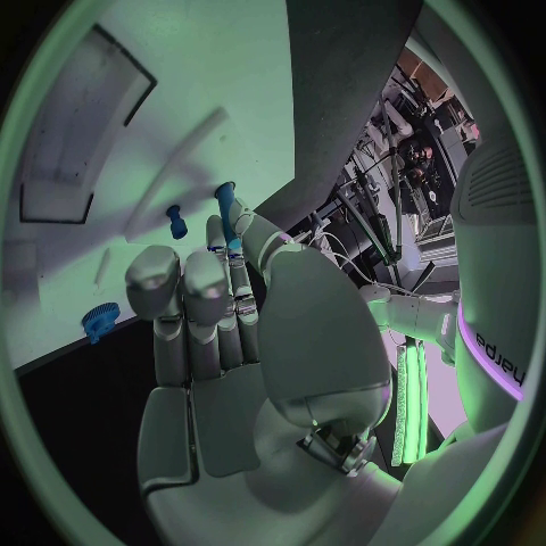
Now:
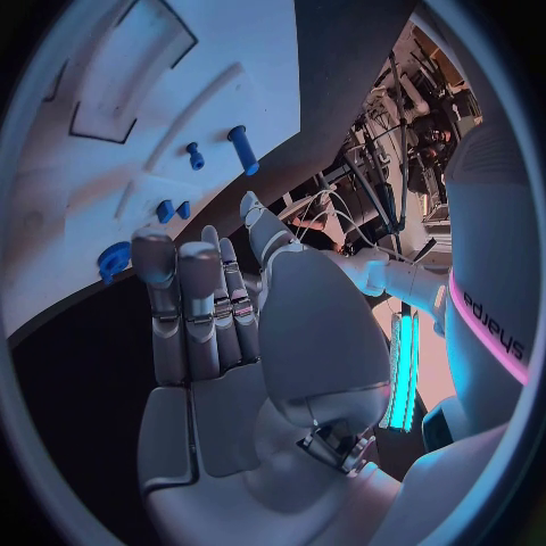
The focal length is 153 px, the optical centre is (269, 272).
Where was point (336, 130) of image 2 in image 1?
[330, 171]
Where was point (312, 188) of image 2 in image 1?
[306, 225]
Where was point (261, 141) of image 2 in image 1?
[252, 195]
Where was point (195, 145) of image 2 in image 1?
[176, 208]
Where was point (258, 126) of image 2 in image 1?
[249, 180]
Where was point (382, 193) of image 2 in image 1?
[377, 225]
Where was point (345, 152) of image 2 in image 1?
[338, 190]
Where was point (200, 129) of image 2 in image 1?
[180, 191]
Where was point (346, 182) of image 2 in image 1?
[338, 215]
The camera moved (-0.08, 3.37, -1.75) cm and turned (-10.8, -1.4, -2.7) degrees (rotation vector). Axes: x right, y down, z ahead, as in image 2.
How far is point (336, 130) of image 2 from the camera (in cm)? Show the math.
Match in image 1: (330, 171)
Lens distortion: too large to triangulate
Depth ~ 27.2 cm
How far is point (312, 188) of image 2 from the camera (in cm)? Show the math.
Match in image 1: (306, 225)
Lens distortion: too large to triangulate
Depth ~ 145.0 cm
